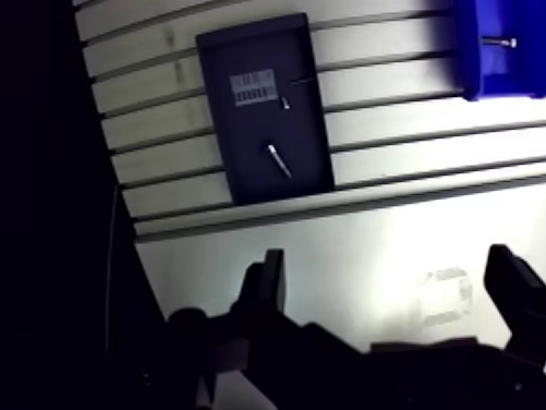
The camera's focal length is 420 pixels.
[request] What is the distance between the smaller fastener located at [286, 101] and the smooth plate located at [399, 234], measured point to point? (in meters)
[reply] ~0.223 metres
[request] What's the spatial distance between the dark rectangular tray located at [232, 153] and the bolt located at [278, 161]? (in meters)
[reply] ~0.058 metres
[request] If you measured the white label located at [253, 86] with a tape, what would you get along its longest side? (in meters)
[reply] ~0.051 metres
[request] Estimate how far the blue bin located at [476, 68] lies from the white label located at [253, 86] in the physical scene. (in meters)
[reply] ~0.251 metres
